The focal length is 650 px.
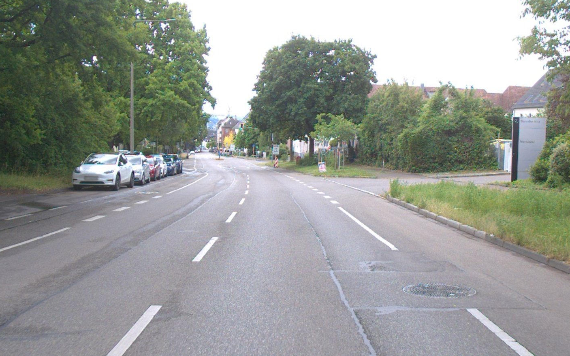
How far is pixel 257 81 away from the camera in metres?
74.6

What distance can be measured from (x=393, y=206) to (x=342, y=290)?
13.4 meters

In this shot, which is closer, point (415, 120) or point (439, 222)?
point (439, 222)

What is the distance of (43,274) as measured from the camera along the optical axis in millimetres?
8692

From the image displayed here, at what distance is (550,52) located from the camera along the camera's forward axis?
13.4m

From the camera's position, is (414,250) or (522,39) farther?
(522,39)

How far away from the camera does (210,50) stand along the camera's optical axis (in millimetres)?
62842

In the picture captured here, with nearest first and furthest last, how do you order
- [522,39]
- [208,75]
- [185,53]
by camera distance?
[522,39] < [185,53] < [208,75]

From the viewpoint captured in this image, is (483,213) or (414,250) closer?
(414,250)

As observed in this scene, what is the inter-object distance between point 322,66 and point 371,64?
592cm

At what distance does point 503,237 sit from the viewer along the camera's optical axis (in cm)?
1221

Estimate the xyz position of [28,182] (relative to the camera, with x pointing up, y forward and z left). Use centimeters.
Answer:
(-15, 2756, 1067)

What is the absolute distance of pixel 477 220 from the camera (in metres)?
13.9

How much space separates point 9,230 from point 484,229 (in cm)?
981

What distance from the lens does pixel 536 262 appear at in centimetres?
985

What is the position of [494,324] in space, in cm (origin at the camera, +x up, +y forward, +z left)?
(-132, 616, -198)

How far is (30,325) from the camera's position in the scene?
19.9ft

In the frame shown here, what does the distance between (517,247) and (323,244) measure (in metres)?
3.39

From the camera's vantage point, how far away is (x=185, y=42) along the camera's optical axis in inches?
2398

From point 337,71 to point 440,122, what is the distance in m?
24.9

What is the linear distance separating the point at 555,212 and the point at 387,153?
4335cm

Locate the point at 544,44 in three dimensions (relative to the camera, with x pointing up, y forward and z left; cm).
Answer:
(249, 1260, -508)

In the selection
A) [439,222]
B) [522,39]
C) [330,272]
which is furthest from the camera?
[439,222]
